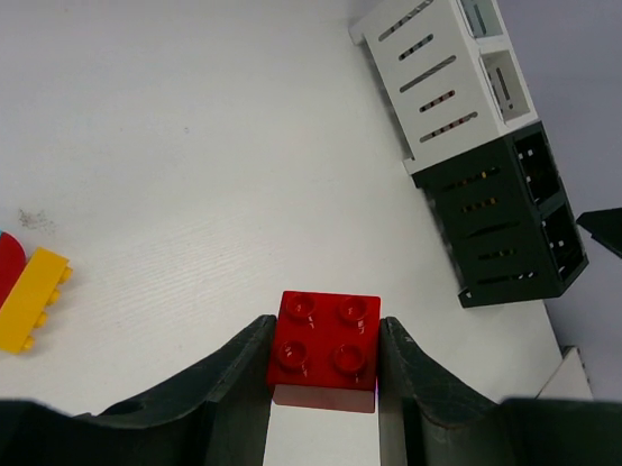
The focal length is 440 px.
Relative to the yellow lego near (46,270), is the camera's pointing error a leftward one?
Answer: No.
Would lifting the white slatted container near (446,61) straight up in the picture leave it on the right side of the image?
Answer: Yes.
